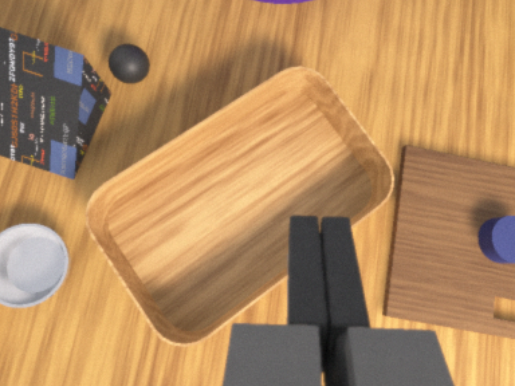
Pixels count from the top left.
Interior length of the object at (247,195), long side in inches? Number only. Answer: 8
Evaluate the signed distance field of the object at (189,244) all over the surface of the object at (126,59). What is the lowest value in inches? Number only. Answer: 3
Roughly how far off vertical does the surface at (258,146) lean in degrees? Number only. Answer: 90
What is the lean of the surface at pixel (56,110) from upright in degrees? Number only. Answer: 49
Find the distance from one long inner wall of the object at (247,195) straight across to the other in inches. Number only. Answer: 5
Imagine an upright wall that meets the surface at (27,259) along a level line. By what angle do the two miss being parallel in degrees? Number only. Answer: 90
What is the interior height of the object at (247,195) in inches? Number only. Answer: 2
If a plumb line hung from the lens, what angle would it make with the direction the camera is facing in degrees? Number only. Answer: 9
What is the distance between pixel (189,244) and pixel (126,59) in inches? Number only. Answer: 6
